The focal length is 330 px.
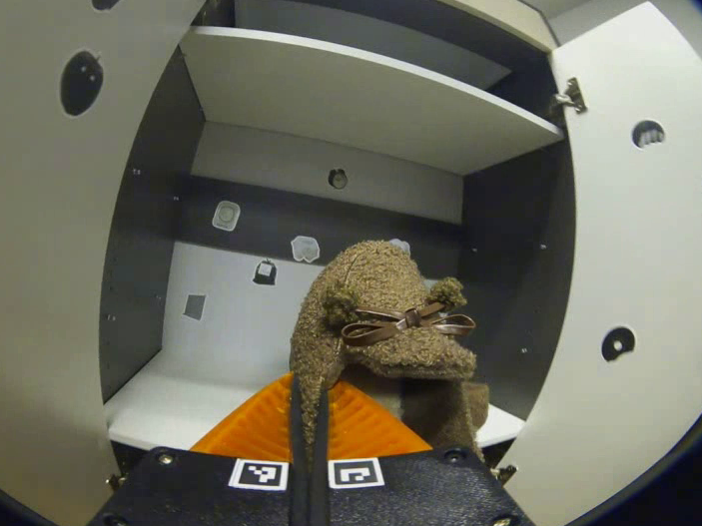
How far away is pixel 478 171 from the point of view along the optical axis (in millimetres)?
519

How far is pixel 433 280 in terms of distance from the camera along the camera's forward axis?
1.792ft

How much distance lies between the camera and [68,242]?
13.3 cm

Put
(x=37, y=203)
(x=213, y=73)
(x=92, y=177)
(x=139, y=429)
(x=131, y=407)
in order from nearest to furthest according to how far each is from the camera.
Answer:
1. (x=37, y=203)
2. (x=92, y=177)
3. (x=139, y=429)
4. (x=131, y=407)
5. (x=213, y=73)

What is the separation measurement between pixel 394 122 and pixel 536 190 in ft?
0.744

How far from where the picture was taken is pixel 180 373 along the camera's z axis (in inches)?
15.05

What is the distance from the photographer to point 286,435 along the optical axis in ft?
0.296

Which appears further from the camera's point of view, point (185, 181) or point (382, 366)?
point (185, 181)

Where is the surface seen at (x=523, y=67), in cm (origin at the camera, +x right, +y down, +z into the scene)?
(29.9, -34.2, 36.9)

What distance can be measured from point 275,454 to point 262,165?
46.5 centimetres

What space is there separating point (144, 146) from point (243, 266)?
0.873ft

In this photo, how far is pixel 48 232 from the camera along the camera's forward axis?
0.110 m

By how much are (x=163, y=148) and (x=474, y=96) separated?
35.9 centimetres

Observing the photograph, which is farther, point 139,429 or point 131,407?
point 131,407

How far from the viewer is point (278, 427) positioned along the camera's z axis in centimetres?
9.5

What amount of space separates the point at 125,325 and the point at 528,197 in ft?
1.789

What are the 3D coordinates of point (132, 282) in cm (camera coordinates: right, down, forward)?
(-23.5, 3.1, 28.8)

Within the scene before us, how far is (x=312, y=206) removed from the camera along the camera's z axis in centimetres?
48.4

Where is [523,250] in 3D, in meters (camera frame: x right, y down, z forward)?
(0.243, -0.014, 0.400)

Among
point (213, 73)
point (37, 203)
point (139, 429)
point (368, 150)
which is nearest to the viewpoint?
point (37, 203)

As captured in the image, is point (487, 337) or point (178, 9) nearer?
point (178, 9)

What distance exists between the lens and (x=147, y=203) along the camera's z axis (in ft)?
0.933

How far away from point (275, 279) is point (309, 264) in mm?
59
